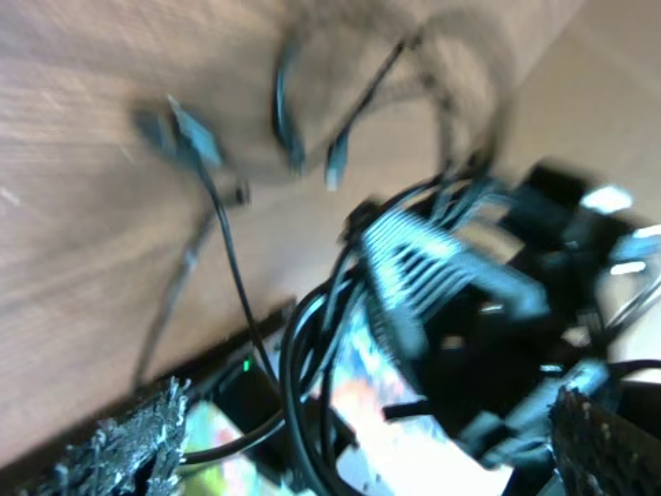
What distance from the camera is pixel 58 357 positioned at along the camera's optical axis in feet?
0.848

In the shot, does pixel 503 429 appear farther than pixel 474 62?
No

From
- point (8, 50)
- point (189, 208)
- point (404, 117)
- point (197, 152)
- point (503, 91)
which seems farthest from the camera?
point (503, 91)

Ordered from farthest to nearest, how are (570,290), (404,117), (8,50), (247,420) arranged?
(247,420) → (404,117) → (570,290) → (8,50)

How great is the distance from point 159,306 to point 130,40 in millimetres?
198

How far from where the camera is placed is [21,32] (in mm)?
125

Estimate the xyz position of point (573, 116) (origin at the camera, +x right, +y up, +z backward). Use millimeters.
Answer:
(441, 239, -769)

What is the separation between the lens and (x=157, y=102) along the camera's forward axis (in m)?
0.177

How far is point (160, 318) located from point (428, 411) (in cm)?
21.7

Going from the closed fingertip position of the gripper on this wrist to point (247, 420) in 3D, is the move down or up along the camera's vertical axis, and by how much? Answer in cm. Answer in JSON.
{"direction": "down", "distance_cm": 13.7}

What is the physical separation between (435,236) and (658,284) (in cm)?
82.2

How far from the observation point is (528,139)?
0.813 m

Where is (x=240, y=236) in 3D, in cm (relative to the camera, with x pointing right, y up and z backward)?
(-6.3, 0.8, -32.7)

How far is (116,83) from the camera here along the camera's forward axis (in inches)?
6.18

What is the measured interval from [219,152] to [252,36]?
6.3 centimetres

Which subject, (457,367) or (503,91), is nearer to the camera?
(457,367)

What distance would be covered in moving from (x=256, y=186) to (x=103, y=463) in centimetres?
23.1

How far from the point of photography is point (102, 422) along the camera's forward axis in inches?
15.24

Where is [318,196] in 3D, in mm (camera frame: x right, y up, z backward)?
(-9, 45, -395)

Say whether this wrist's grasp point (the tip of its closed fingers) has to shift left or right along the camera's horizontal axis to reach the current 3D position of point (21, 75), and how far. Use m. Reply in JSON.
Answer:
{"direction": "left", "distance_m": 0.094}

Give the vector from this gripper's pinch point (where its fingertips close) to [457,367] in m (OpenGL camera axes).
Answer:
(0.043, -0.014, -0.082)

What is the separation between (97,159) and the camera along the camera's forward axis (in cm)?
17.5

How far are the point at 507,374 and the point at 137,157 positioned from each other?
17.5 cm

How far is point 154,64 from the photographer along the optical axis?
163 millimetres

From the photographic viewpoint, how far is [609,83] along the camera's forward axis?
2.403 feet

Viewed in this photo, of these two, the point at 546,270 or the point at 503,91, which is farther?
the point at 503,91

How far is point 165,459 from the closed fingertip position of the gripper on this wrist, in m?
0.042
